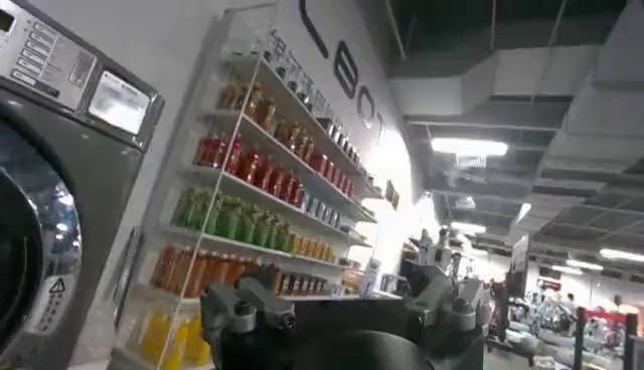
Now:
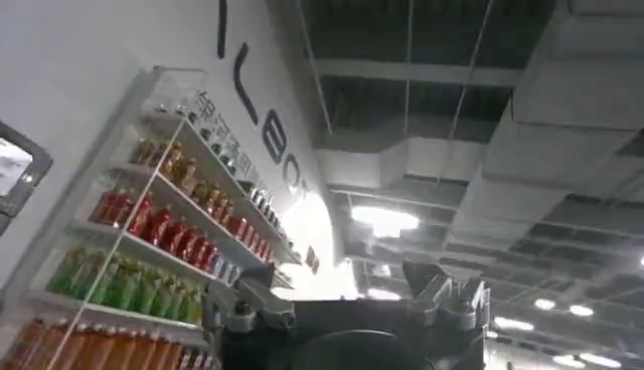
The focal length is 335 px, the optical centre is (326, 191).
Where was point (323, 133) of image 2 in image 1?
[396, 60]
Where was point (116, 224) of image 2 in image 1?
[215, 165]
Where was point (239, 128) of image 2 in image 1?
[311, 64]
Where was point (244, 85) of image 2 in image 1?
[310, 18]
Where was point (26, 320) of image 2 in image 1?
[162, 247]
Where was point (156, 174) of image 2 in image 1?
[242, 116]
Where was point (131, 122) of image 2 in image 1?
[212, 69]
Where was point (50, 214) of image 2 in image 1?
[163, 160]
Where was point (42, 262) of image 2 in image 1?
[164, 201]
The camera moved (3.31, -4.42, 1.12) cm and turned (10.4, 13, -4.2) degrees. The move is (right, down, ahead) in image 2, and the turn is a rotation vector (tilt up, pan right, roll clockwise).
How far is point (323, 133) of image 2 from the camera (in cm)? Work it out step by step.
Match in image 1: (396, 60)
Lens distortion: small
Corrected for the turn = (396, 60) rotated by (-10.4, -13, 4.2) degrees = (324, 131)
Shift in y = 131 - 133 = -2 px, too small to triangulate
Depth by eye ≈ 534.9 cm
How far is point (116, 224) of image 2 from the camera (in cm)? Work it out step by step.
Match in image 1: (215, 165)
Lens distortion: small
Corrected for the turn = (215, 165) rotated by (-10.4, -13, 4.2) degrees = (122, 215)
Shift in y = 215 - 224 = -9 px, too small to triangulate
Depth by eye ≈ 154.0 cm
